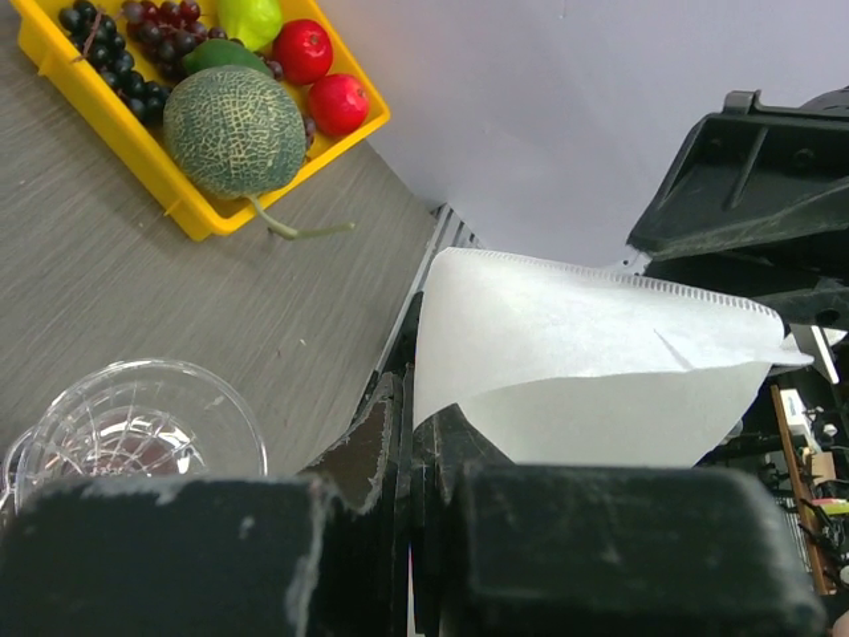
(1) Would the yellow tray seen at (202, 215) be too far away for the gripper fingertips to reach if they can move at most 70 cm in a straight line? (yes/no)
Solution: No.
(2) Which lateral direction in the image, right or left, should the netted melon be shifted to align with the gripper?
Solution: right
